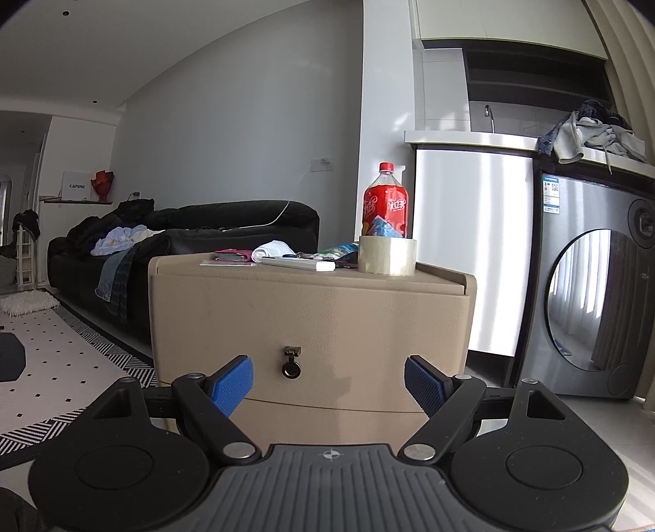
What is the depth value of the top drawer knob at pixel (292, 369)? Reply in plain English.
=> Its depth is about 345mm.
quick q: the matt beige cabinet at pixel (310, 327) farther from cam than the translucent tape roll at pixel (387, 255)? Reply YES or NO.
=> NO
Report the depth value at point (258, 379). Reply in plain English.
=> The depth is 362mm.
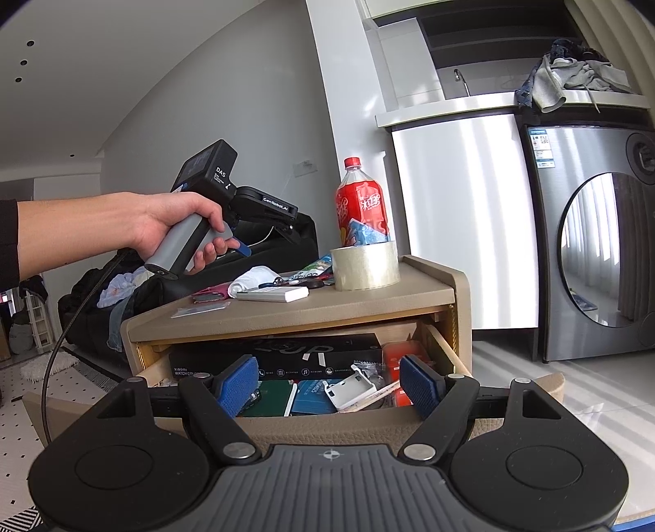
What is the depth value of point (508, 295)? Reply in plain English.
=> It's 911mm away.
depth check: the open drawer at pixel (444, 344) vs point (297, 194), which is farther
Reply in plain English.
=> I'd go with point (297, 194).
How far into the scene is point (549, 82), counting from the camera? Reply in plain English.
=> About 602mm from the camera.
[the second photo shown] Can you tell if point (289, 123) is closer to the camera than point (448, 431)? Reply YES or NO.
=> NO
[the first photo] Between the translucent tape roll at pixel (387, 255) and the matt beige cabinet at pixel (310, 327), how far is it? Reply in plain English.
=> About 157mm apart.
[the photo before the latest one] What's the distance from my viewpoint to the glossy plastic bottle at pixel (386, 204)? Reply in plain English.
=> Approximately 550mm.
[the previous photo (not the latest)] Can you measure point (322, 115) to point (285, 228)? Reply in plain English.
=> I'd say 918mm.
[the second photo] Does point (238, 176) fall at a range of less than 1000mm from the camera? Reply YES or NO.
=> NO
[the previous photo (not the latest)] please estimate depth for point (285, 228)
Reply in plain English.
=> About 1548mm from the camera.
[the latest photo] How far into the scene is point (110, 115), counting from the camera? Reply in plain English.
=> Around 2470mm.
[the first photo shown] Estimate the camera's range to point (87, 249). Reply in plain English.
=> Around 1538mm.
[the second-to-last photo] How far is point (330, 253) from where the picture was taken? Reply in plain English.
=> The camera is 630mm from point (330, 253).
